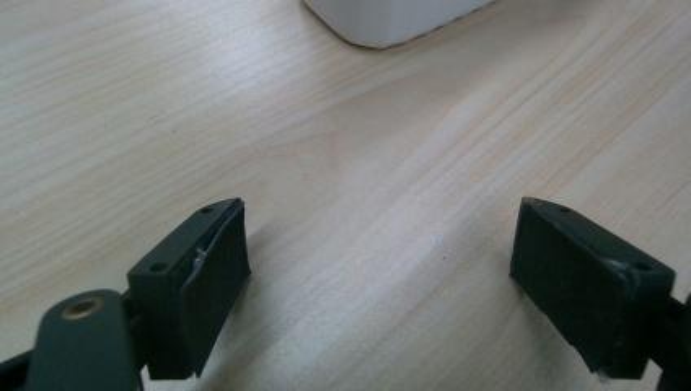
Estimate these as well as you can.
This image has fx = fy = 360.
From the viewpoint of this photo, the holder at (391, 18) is 13.4 centimetres away.
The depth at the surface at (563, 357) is 9.4 centimetres.
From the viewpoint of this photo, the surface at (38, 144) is 12.5 centimetres away.
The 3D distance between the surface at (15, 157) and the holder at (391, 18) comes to 14.3 centimetres.
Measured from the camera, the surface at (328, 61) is 14.6 centimetres away.
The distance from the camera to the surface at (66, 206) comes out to 11.3 centimetres.
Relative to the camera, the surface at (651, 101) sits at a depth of 13.8 centimetres.
